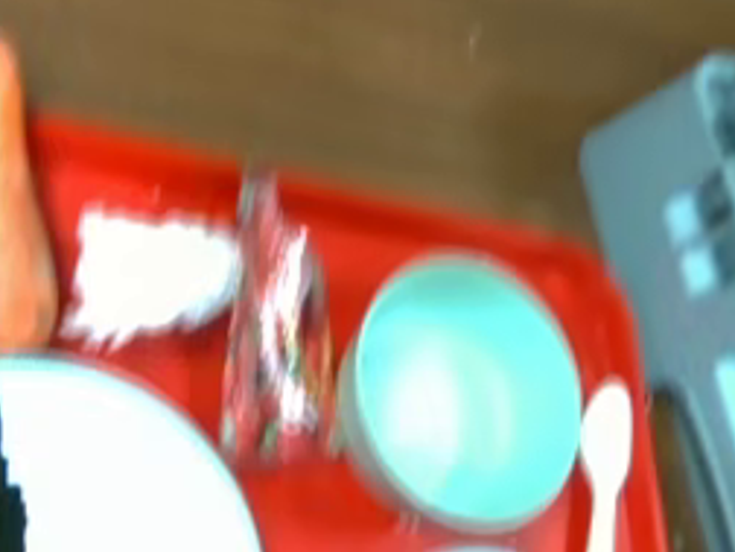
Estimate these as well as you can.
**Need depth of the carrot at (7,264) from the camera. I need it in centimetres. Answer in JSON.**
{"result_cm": 35.6}

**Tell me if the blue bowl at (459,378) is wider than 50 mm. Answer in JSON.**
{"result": true}

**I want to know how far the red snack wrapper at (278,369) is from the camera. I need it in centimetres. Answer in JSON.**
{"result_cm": 42.1}

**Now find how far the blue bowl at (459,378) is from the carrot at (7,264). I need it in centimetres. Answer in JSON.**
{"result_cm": 22.0}

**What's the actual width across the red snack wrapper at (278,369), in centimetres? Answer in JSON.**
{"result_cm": 4.4}

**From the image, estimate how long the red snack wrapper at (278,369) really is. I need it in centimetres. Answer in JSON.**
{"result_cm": 12.8}

